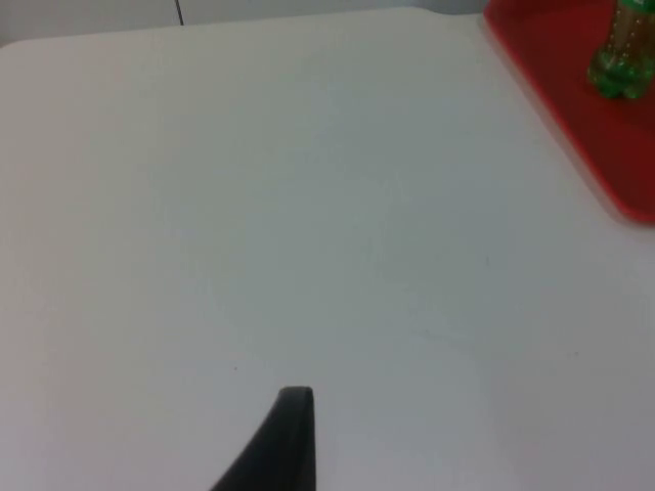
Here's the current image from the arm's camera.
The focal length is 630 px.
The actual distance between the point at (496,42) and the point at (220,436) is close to 0.499m.
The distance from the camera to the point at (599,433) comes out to 0.399m.
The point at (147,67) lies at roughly 0.658m from the camera.
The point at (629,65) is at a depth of 0.584m.
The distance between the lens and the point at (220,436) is 0.401m.
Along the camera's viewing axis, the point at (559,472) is 0.384m out.
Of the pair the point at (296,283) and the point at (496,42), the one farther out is the point at (496,42).
